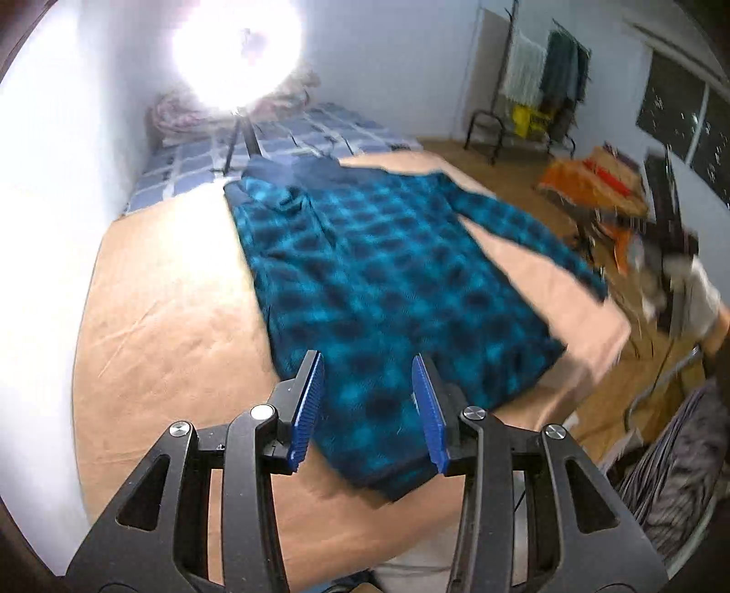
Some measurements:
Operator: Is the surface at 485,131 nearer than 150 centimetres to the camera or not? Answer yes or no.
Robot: no
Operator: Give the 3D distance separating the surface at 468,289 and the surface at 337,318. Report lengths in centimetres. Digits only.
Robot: 20.9
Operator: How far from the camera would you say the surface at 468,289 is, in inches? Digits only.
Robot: 16.2
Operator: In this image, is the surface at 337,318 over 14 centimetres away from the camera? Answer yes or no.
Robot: yes
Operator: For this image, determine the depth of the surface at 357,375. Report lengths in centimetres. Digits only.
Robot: 28.4
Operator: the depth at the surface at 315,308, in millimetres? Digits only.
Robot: 333
